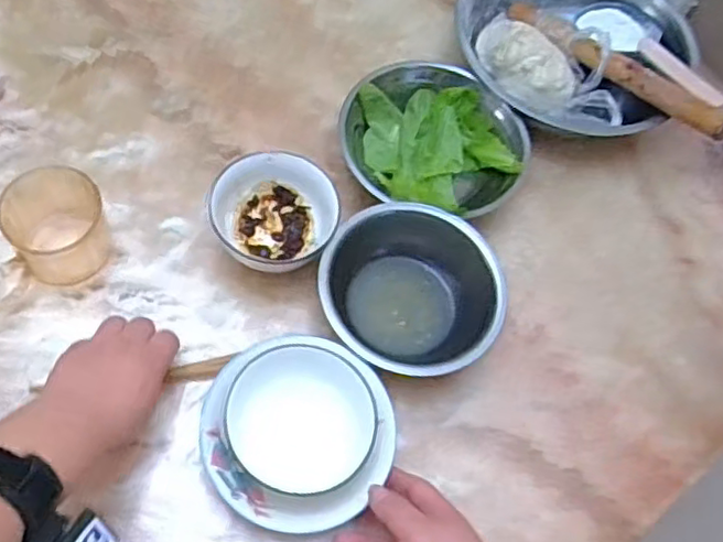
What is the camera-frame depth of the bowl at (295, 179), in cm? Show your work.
Opposite edges: (207, 212), (340, 212)
Actual size across the line of sight ≈ 11.8 cm
Size in the image = 340 − 207 = 133 px
Focal length ≈ 690 px
Depth = focal length × actual size / size in the image = 690 × 11.8 / 133 = 61.2 cm
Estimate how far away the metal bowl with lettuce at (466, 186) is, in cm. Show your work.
Opposite edges: (340, 143), (532, 143)
Actual size across the line of sight ≈ 18.0 cm
Size in the image = 532 − 340 = 192 px
Depth = focal length × actual size / size in the image = 690 × 18.0 / 192 = 64.7 cm
